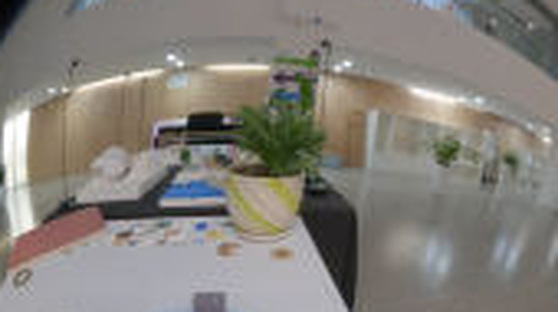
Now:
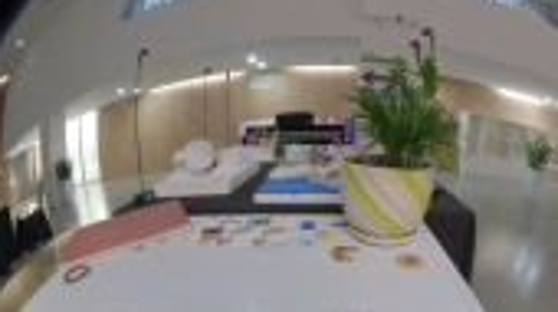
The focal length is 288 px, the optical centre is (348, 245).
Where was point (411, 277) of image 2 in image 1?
[281, 267]
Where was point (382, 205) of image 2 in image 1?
[257, 207]
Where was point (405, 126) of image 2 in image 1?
[276, 141]
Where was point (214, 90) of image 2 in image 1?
[132, 89]
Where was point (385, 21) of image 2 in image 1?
[303, 22]
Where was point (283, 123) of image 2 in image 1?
[195, 123]
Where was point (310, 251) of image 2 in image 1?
[201, 248]
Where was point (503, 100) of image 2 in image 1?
[416, 99]
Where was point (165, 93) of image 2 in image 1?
[88, 92]
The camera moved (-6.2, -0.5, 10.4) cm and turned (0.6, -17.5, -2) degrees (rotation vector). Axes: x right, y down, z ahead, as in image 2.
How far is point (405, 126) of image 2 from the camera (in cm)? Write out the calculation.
Match in image 1: (276, 141)
Lens distortion: too large to triangulate
Estimated depth ≈ 43.1 cm
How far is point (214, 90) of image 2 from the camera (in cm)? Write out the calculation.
Match in image 1: (132, 89)
Lens distortion: too large to triangulate
Estimated depth ≈ 454.2 cm
